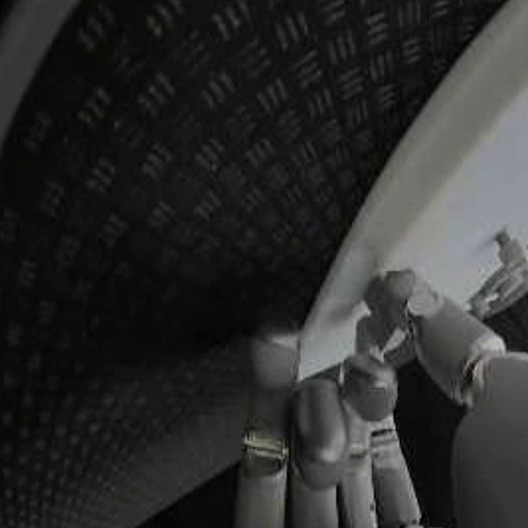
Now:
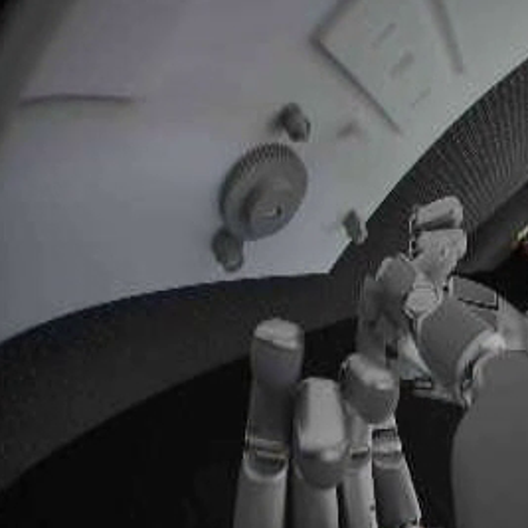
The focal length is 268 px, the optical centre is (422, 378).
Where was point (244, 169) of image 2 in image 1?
[508, 270]
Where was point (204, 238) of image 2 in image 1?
[468, 296]
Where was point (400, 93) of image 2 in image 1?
out of view
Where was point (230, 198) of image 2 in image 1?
[498, 284]
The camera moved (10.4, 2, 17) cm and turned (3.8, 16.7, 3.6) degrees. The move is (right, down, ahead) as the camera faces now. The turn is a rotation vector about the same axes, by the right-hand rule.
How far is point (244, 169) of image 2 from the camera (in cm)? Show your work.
Same point in image 1: (508, 270)
Lens distortion: too large to triangulate
Depth ≈ 11.3 cm
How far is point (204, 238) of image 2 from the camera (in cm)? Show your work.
Same point in image 1: (468, 296)
Lens distortion: too large to triangulate
Depth ≈ 13.3 cm
